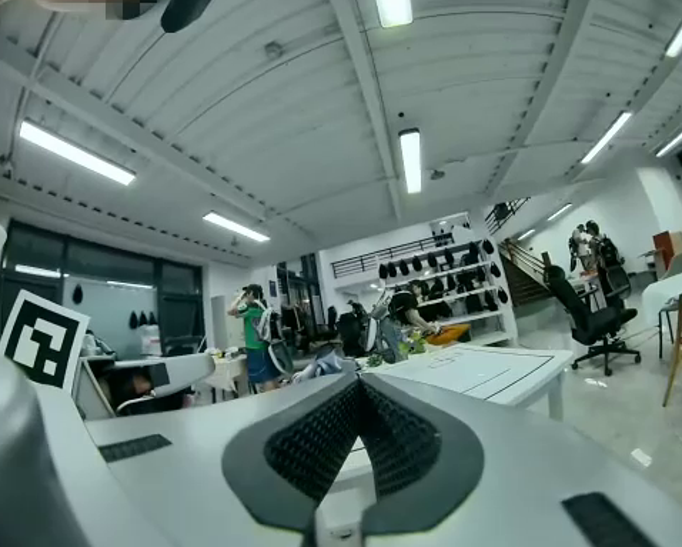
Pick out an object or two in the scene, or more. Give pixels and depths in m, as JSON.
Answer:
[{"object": "table", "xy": [490, 374], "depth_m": 0.493}]

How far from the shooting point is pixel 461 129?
1.93m

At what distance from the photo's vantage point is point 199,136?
1.59 m

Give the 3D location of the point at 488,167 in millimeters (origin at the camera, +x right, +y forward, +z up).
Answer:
(2239, 2671, 1628)

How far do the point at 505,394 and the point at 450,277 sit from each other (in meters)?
2.98

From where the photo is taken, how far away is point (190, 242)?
11.339 feet

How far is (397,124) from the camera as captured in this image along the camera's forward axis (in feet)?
6.14

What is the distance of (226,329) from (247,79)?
11.484 feet

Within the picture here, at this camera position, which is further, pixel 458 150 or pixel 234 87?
pixel 458 150

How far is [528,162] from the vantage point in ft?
7.95

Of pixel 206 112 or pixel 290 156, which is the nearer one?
pixel 206 112

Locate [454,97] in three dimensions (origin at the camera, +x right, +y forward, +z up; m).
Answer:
(1.036, 1.528, 1.663)

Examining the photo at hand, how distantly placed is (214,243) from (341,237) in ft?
7.88

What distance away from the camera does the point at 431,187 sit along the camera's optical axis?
123.26 inches

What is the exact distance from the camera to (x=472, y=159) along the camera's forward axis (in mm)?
2198

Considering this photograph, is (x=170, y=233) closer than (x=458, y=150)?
No

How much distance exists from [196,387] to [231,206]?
7.828 ft

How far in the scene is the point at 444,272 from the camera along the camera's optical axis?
10.041 ft
